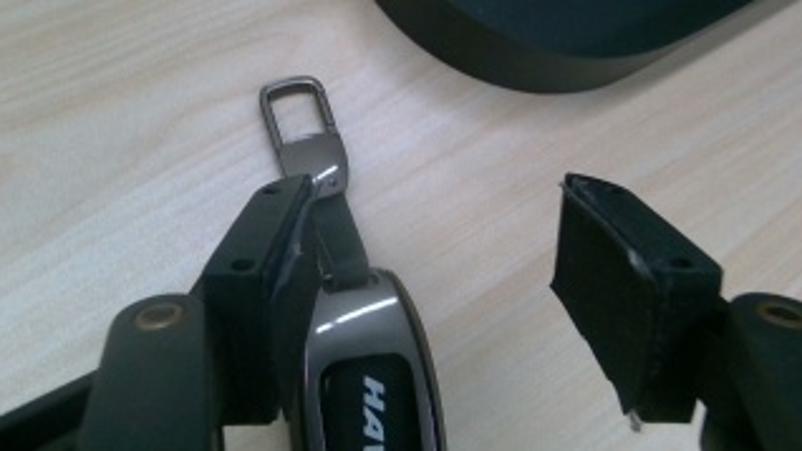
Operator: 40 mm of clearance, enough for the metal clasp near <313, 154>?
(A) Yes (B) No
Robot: (A)
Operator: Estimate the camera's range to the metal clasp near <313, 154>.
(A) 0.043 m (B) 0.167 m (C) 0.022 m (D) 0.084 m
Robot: (B)
